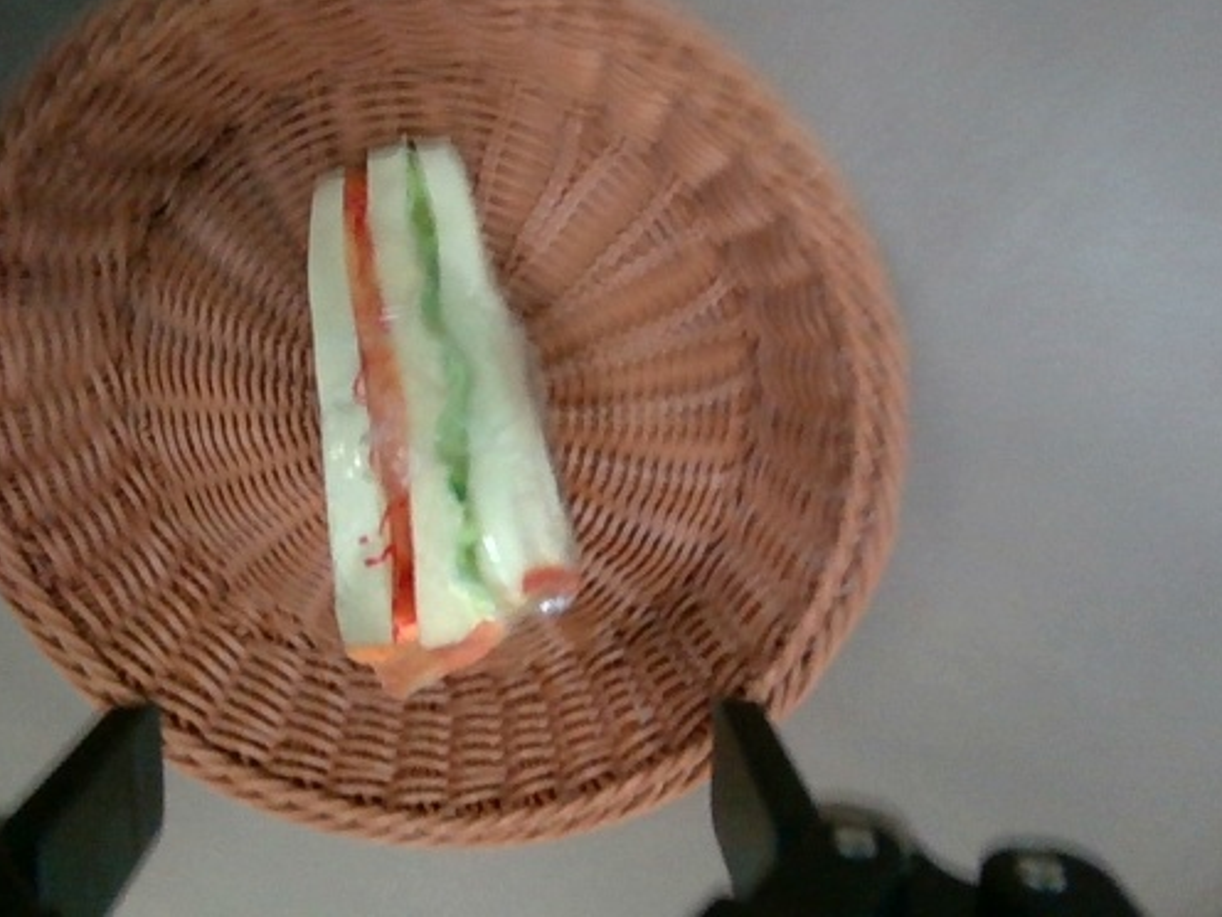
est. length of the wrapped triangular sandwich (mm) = 136
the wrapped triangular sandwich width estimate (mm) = 57
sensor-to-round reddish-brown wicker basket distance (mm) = 306
